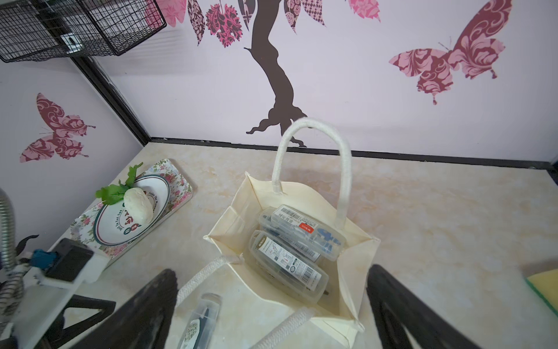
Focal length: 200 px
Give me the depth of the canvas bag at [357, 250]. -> 23.9 cm
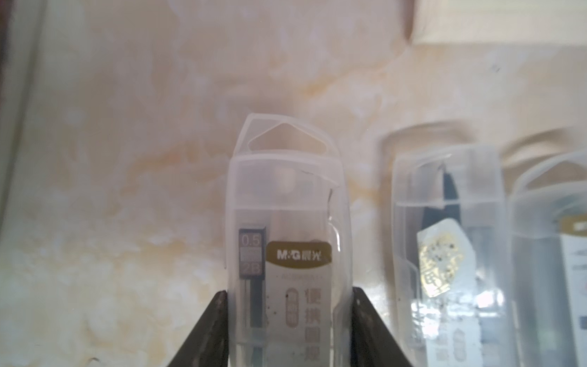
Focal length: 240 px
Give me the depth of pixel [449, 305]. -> 10.6 cm
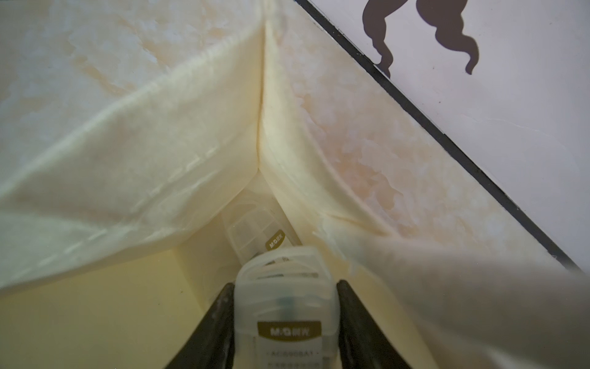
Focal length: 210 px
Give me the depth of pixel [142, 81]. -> 18.3 cm
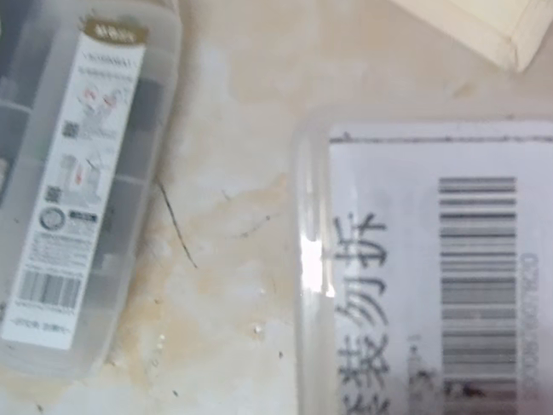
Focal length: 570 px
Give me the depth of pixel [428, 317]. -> 7.5 cm
